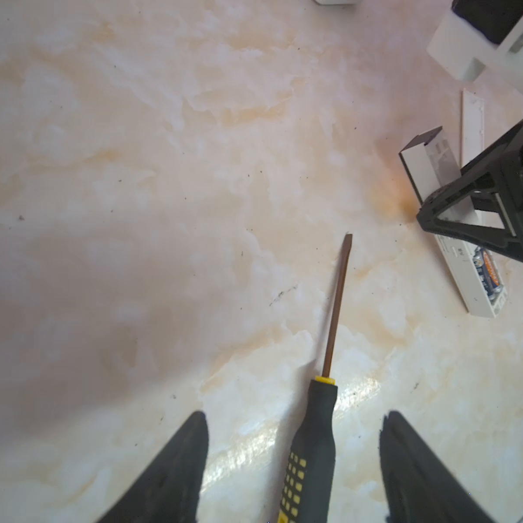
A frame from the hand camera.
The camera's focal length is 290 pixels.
After the screwdriver seen at column 309, row 474 and the battery seen at column 486, row 271 trade places, the battery seen at column 486, row 271 ends up on which side of where it started in the image, right or left? left
Which sideways nudge to the screwdriver seen at column 309, row 474 is the risky one with the battery seen at column 486, row 271 nearby, right or left from the camera's view? right
Suppose both were swapped for identical balls at the same spots. Which ball would appear tinier, the battery seen at column 486, row 271 or the screwdriver seen at column 309, row 474? the battery
